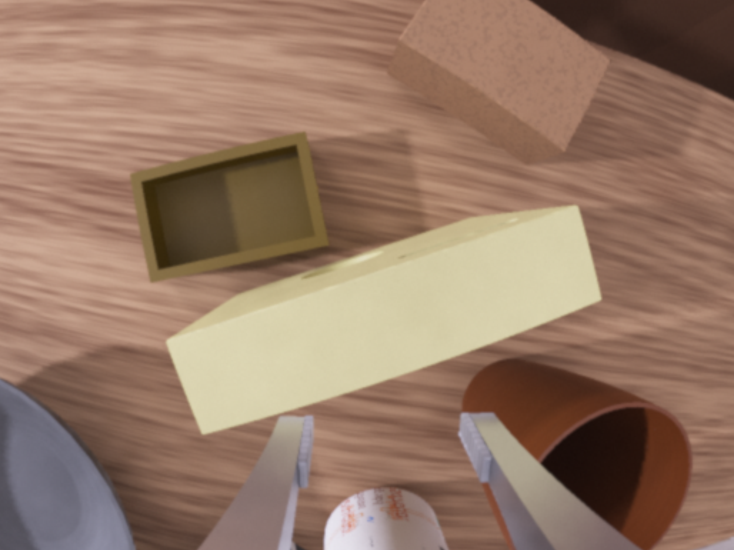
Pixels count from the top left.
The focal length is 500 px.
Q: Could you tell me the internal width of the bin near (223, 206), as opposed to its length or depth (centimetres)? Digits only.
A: 4
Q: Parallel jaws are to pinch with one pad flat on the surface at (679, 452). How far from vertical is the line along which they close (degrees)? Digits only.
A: 88
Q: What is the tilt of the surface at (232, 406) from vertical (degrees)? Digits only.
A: 90
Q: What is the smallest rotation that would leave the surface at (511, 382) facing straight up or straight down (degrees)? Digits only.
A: 83
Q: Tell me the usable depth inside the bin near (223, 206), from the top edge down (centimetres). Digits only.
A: 2
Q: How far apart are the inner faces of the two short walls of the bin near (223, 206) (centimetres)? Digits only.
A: 8
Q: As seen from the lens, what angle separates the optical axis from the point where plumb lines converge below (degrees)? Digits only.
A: 6
